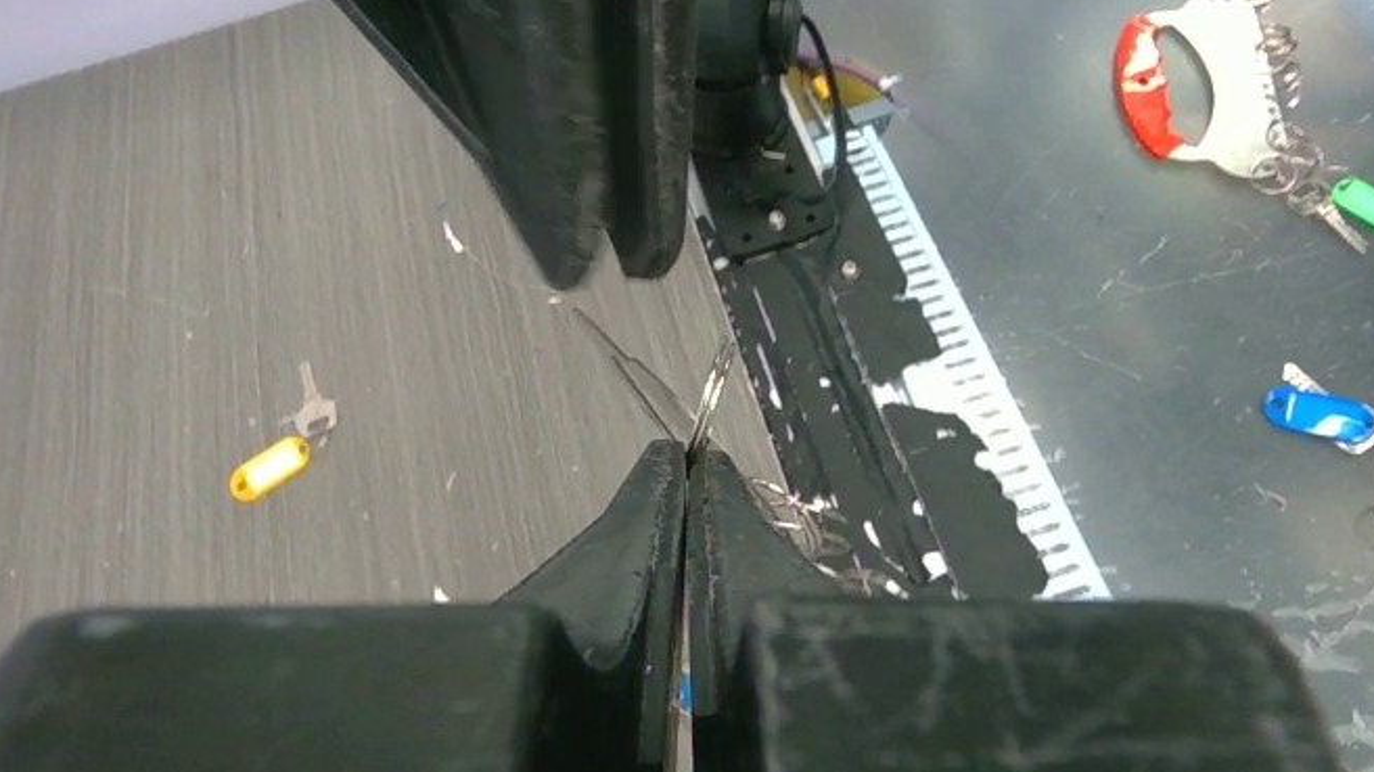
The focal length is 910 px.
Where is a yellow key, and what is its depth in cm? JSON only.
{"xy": [277, 465], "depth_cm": 51.7}
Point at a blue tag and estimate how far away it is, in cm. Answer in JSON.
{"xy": [1322, 415], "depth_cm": 44.6}
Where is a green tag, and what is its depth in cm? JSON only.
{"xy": [1360, 195], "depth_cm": 50.3}
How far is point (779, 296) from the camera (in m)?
0.53
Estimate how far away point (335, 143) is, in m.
0.64
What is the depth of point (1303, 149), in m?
0.53
